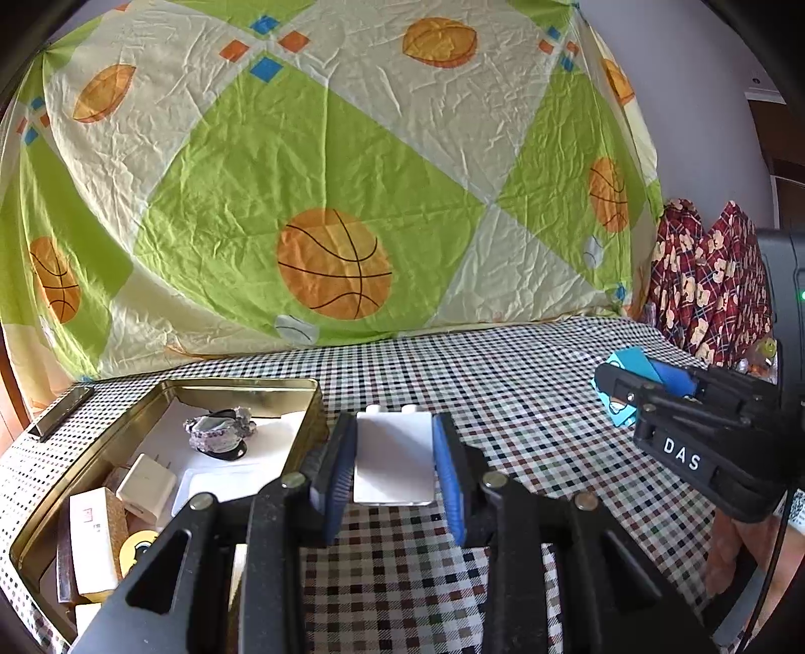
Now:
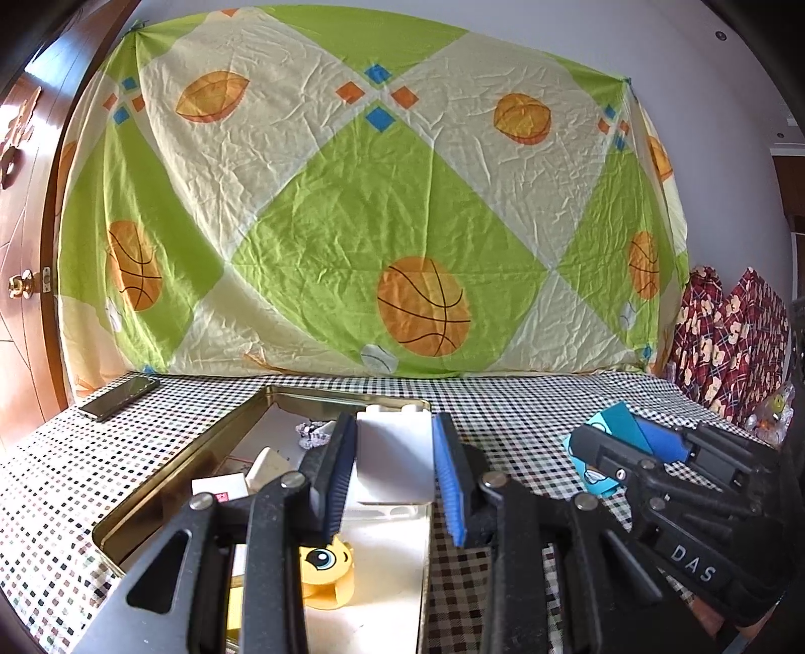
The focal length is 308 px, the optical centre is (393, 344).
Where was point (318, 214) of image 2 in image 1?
[205, 185]
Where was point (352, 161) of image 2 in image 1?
[236, 120]
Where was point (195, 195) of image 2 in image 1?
[93, 195]
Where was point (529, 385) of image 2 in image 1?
[476, 340]
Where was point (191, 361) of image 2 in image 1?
[117, 363]
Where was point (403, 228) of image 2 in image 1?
[297, 179]
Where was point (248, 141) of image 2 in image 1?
[135, 127]
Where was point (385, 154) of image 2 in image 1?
[272, 104]
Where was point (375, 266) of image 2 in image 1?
[271, 228]
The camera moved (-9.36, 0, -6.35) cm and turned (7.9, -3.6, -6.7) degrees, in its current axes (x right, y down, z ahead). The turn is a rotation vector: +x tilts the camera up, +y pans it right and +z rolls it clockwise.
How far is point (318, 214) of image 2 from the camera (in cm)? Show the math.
In image 1: (205, 185)
Lens distortion: too large to triangulate
Depth ≈ 41.9 cm
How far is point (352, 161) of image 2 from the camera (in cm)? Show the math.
In image 1: (236, 120)
Lens distortion: too large to triangulate
Depth ≈ 40.4 cm
